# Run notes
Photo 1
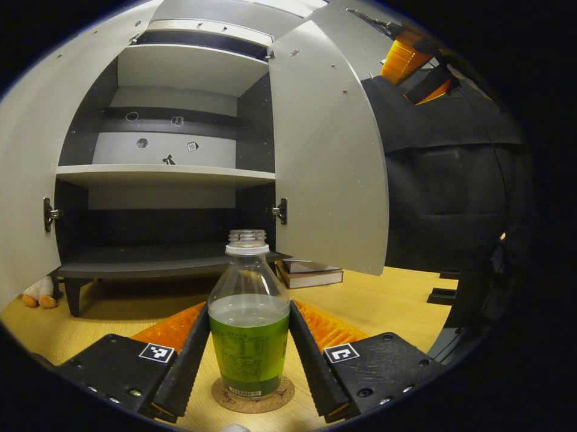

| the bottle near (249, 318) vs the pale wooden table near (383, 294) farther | The pale wooden table |
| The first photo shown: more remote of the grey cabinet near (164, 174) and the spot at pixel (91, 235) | The spot at pixel (91, 235) |
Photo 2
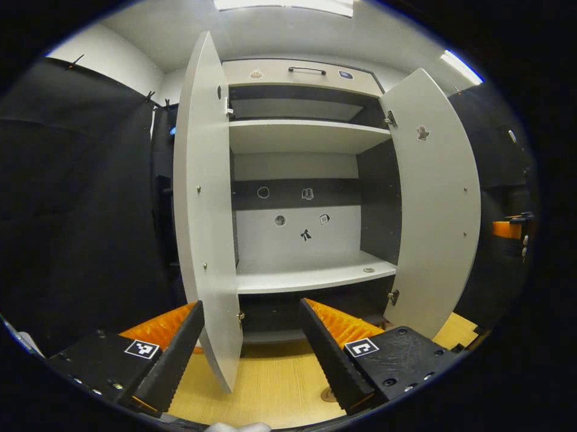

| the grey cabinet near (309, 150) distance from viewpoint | 68.0 cm |
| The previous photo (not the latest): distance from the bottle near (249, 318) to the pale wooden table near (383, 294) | 47.7 cm |
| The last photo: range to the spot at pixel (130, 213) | 74.4 cm |
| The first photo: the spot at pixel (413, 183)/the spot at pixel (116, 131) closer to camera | The spot at pixel (116, 131) |
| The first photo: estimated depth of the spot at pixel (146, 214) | 47.2 cm |
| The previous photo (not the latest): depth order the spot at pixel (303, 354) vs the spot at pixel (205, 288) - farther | The spot at pixel (205, 288) |
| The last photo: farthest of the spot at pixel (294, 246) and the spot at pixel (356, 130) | The spot at pixel (294, 246) |
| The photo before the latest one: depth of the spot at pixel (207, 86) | 51.8 cm |
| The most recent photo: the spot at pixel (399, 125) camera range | 41.5 cm |
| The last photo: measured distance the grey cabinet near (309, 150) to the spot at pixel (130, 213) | 91.2 cm |
